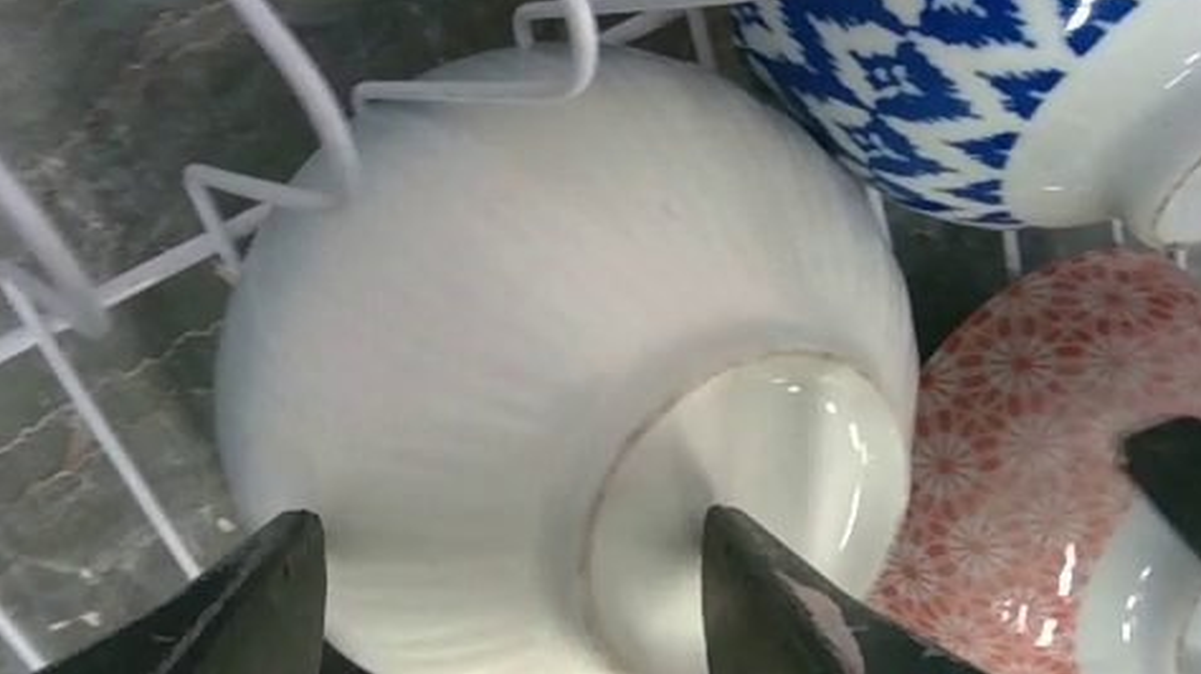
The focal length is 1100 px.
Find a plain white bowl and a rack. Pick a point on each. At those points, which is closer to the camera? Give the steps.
Plain white bowl: pixel (561, 348), depth ≈ 13.7 cm
Rack: pixel (59, 302), depth ≈ 19.1 cm
Comparison: 13.7 < 19.1
Closer: plain white bowl
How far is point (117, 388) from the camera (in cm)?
20.0
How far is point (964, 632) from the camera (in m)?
0.24
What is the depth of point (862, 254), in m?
0.16
